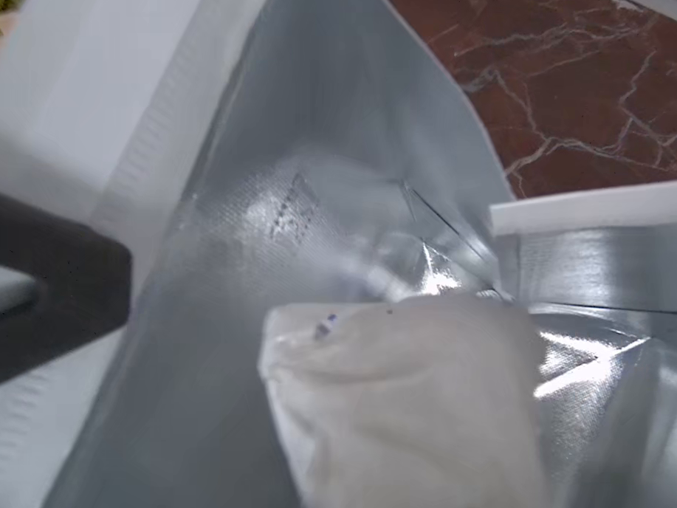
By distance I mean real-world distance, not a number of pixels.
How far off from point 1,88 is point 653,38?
0.45 meters

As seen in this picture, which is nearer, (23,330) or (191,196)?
(23,330)

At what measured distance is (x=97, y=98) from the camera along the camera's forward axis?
98mm

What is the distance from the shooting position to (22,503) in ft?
0.34

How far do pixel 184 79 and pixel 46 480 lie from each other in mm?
81

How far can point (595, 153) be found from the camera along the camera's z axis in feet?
1.19

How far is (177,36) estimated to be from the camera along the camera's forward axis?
0.344 feet

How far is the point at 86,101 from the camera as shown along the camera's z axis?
0.318 ft

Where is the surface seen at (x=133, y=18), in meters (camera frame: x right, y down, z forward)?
(-0.038, -0.041, 0.100)

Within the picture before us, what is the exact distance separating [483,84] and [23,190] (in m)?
0.38

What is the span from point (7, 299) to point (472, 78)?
1.262 feet

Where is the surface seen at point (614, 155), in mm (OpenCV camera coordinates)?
(212, -70, 360)

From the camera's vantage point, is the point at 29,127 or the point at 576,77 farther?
the point at 576,77

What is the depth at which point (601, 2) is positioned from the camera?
40.0cm

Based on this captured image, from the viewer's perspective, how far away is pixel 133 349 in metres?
0.12

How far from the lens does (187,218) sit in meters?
0.12

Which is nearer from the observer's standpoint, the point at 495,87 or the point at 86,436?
the point at 86,436

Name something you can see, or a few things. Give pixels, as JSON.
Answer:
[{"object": "soft whitish ice pack", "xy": [407, 421]}]
